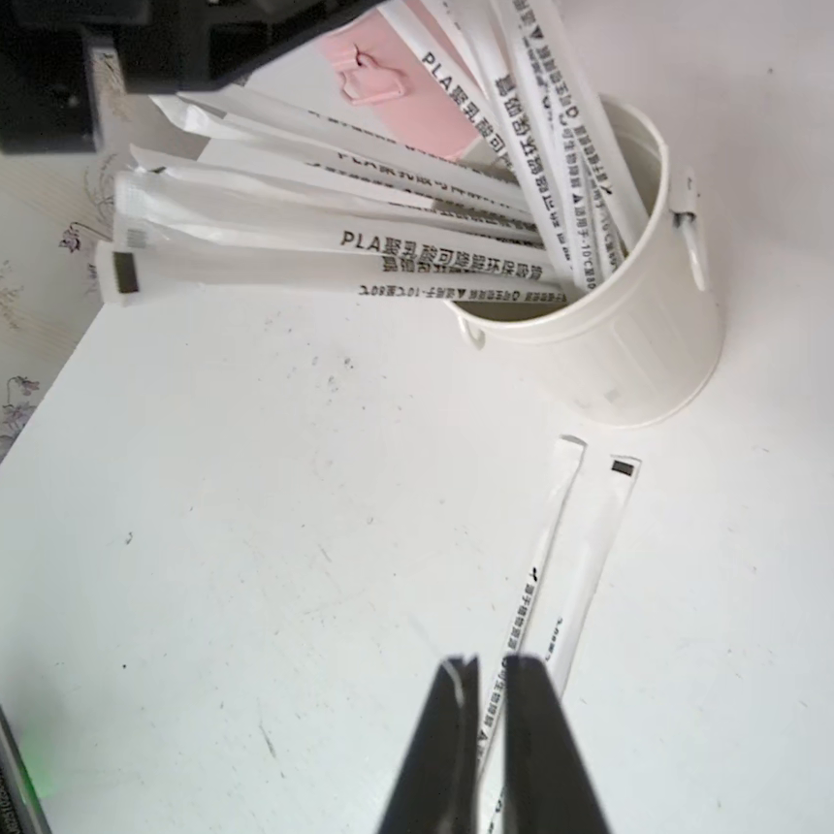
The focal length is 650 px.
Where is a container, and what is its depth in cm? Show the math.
Location: (621, 351)
Edges: (545, 389), (695, 186)
Apparent span = √((695 - 545)² + (389 - 186)²) = 252 px
Physical span ≈ 9.2 cm
Depth = focal length × physical span / apparent span = 650 × 9.2 / 252 = 23.7 cm
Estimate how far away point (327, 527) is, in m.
0.370
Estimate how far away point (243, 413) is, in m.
0.438
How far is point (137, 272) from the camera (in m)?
0.165
